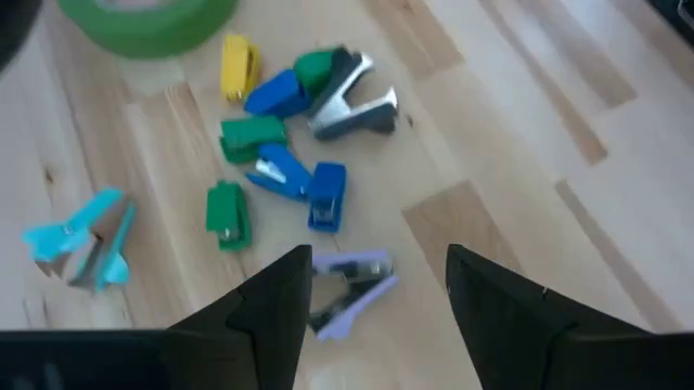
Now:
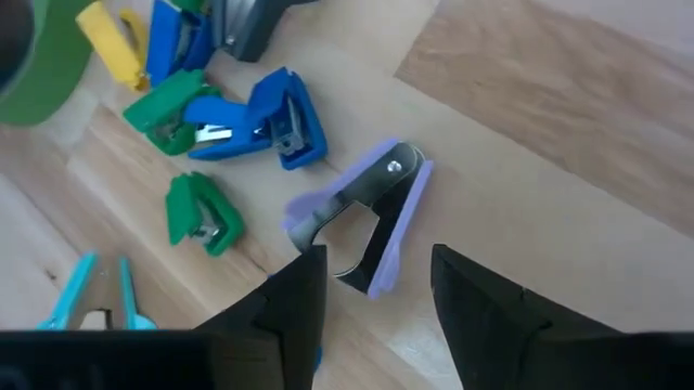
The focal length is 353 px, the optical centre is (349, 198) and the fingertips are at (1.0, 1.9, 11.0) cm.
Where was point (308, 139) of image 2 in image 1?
[334, 219]
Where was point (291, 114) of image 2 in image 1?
[333, 199]
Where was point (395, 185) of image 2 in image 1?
[370, 280]
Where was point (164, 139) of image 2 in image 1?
[233, 151]
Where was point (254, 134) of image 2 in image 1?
[299, 192]
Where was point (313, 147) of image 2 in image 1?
[333, 225]
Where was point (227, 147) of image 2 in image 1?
[274, 186]
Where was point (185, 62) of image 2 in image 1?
[278, 110]
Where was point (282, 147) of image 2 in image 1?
[317, 214]
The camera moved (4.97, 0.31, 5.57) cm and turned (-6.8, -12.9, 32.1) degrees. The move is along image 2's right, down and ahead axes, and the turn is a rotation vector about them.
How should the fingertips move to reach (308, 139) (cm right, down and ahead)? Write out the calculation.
Match in image 1: (334, 219)
Lens distortion: small
With the camera's turn undone = (334, 219) rotated by (6.8, 12.9, -32.1) degrees = (412, 162)
Shift in x = 412 - 308 = 104 px
Pixels from centre = 412 - 349 = 63 px
Depth = (focal length * move right - pixels from centre * move ahead) / shift = (353 * 4.97 - 63 * 5.57) / 104 = (1754.41 - 350.91) / 104 = 1403.5 / 104 = 13.5 cm
Right of the camera = (x - centre x) * depth / focal length = (308 - 349) * 13.5 / 353 = -1.6 cm
Down from the camera = (y - centre y) * depth / focal length = (139 - 198) * 13.5 / 353 = -2.3 cm
Offset = (right, down, depth) - fingertips = (-1.6, -2.3, 13.5) - (1.0, 1.9, 11.0) = (-2.6, -4.2, 2.5) cm
Would closing now pinch that exact spot? no
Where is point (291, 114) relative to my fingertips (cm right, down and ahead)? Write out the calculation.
Match in image 1: (333, 199)
Lens distortion: small
With the camera's turn undone = (333, 199) rotated by (6.8, 12.9, -32.1) degrees = (401, 145)
Shift in x = 401 - 291 = 110 px
Pixels from centre = 401 - 349 = 52 px
Depth = (focal length * move right - pixels from centre * move ahead) / shift = (353 * 4.97 - 52 * 5.57) / 110 = (1754.41 - 289.64) / 110 = 1464.77 / 110 = 13.3 cm
Right of the camera = (x - centre x) * depth / focal length = (291 - 349) * 13.3 / 353 = -2.2 cm
Down from the camera = (y - centre y) * depth / focal length = (114 - 198) * 13.3 / 353 = -3.2 cm
Offset = (right, down, depth) - fingertips = (-2.2, -3.2, 13.3) - (1.0, 1.9, 11.0) = (-3.2, -5.1, 2.3) cm
Would closing now pinch that exact spot? no
